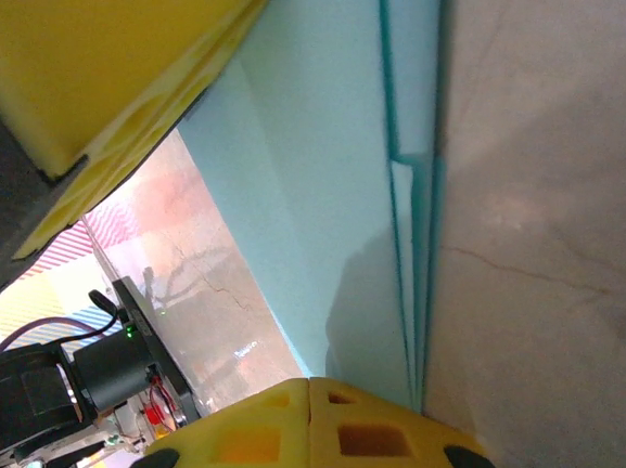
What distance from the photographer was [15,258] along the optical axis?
0.204ft

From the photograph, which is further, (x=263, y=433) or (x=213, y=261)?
(x=213, y=261)

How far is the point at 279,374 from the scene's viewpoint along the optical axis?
12.9cm

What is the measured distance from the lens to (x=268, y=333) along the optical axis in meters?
0.12

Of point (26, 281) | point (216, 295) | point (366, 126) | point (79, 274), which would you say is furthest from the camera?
point (79, 274)

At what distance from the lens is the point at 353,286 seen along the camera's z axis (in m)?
0.07

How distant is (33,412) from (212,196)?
323 millimetres

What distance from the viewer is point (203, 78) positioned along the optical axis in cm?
7.1

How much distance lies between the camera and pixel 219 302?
153mm

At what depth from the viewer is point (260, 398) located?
0.262ft

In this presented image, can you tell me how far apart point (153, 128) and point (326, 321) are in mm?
49

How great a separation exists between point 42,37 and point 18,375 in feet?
1.24

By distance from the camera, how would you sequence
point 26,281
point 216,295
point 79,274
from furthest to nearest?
point 79,274
point 26,281
point 216,295

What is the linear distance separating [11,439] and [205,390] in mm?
168

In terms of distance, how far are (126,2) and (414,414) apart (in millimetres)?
72

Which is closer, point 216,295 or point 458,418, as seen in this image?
point 458,418

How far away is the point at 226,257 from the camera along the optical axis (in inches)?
5.04

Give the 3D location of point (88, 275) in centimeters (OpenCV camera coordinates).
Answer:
(-35.9, 6.7, 66.7)

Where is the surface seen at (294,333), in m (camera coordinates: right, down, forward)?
(-0.005, 0.024, 0.103)

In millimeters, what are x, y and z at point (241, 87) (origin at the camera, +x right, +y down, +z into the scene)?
(-12, -26, 74)

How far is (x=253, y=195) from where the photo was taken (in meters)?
0.09

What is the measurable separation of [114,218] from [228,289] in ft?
0.69
